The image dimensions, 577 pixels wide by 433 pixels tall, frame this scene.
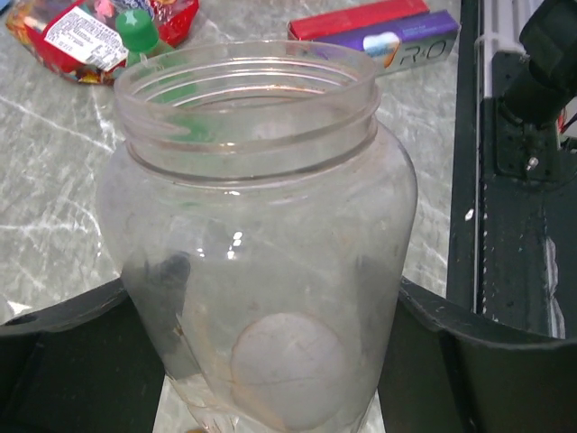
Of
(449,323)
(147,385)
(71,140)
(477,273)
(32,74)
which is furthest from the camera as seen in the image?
(32,74)

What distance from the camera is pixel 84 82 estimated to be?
1.574 ft

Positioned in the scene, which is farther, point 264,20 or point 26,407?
point 264,20

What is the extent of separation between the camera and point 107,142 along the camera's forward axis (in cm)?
43.7

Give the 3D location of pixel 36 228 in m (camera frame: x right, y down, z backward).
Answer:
(-0.280, 0.011, -0.389)

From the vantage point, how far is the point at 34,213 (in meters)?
0.397

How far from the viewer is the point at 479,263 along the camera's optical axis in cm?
36.5

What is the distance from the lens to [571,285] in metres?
0.347

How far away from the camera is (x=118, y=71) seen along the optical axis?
0.444 meters

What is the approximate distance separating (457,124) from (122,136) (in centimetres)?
42.0

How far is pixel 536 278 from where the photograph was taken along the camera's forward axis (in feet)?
1.154

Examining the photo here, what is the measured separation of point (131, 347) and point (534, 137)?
18.78 inches

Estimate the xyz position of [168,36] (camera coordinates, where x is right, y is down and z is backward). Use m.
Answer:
(-0.163, -0.249, -0.478)

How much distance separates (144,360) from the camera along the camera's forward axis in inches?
4.19

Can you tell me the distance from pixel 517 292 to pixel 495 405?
1.159 ft

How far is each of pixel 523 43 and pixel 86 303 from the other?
0.443m

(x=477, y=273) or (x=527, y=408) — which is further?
(x=477, y=273)

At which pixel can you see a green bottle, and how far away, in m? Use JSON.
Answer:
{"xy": [138, 31], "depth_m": 0.293}

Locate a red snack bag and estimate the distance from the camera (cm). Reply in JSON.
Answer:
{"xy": [82, 37], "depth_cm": 43.3}

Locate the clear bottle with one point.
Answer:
(262,226)
